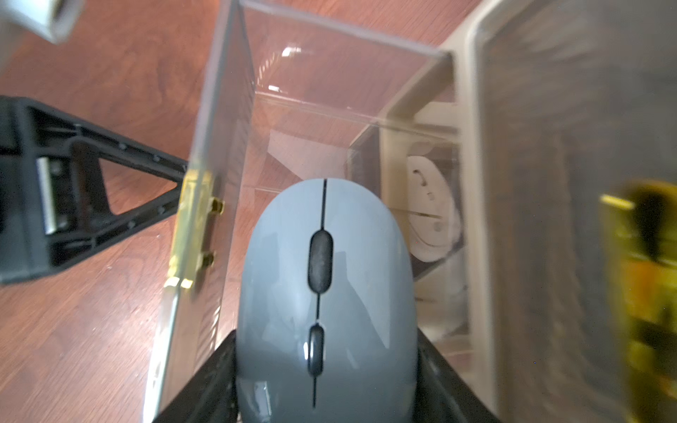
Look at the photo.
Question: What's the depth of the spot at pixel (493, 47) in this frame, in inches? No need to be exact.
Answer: 4 inches.

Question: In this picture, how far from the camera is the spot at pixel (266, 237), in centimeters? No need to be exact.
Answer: 8 centimeters.

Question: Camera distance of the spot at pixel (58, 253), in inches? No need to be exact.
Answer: 4 inches.

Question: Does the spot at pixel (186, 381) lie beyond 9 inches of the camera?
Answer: No.

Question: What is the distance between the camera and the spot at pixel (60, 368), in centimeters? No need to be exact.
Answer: 18 centimeters.

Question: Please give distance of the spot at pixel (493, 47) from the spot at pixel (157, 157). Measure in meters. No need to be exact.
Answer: 0.18 meters.

